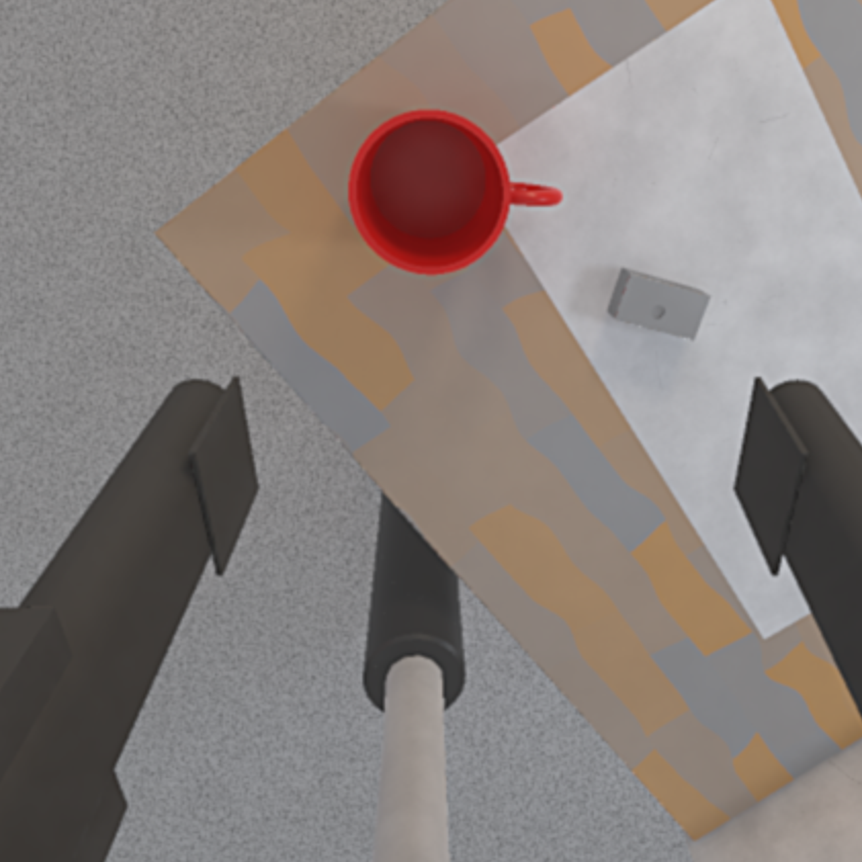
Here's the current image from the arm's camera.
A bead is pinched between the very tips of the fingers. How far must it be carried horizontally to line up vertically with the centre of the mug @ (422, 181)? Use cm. About 1.1 centimeters
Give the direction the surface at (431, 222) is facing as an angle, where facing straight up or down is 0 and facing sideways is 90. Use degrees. About 0°
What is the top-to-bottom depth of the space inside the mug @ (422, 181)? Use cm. About 11.2 centimeters
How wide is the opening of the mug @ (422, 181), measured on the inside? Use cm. About 8.7 centimeters
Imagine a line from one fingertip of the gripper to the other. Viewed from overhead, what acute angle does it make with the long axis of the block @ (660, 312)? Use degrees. About 16°
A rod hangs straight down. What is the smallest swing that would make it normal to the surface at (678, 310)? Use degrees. About 0°
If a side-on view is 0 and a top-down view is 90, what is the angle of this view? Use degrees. About 68°
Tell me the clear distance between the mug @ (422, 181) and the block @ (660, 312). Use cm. About 8.7 centimeters
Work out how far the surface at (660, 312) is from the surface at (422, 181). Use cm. About 20.3 centimeters
